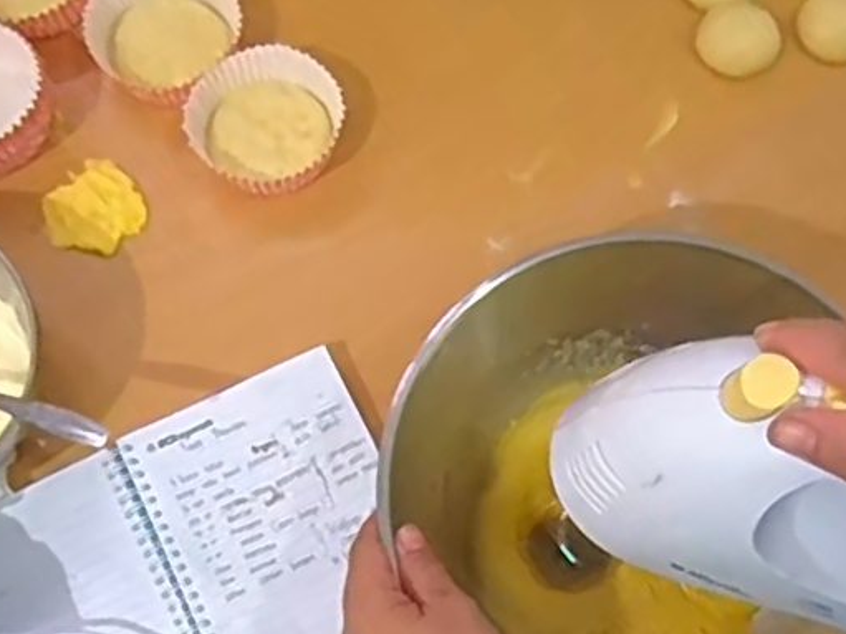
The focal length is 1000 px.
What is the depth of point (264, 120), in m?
0.612
